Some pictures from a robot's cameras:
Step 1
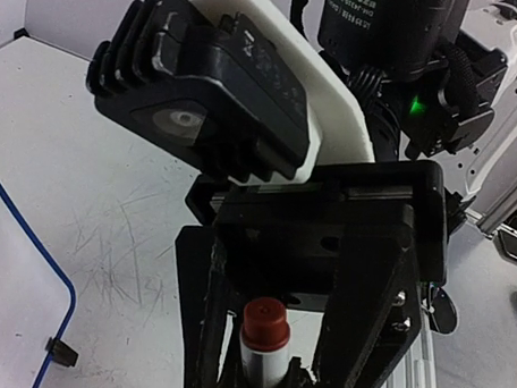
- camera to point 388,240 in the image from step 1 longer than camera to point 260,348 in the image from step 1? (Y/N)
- Y
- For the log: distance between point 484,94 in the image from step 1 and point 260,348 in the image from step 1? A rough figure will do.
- 0.21 m
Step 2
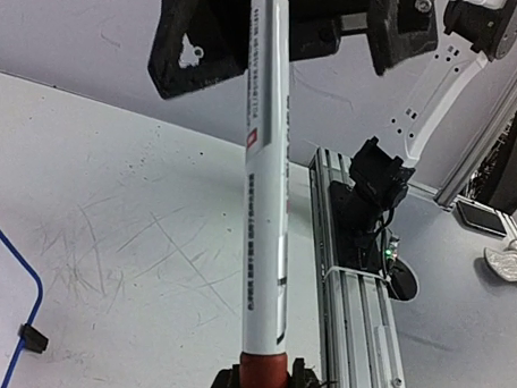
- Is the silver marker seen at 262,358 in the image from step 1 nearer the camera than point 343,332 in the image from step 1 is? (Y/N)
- Y
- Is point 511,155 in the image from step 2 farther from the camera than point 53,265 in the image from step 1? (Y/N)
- Y
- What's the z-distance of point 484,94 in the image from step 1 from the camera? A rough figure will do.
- 0.21 m
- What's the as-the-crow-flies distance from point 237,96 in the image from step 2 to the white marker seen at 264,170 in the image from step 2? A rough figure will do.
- 0.63 m
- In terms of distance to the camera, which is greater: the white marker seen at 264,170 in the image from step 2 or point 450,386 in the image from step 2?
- point 450,386 in the image from step 2
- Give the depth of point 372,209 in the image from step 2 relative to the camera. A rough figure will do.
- 0.57 m
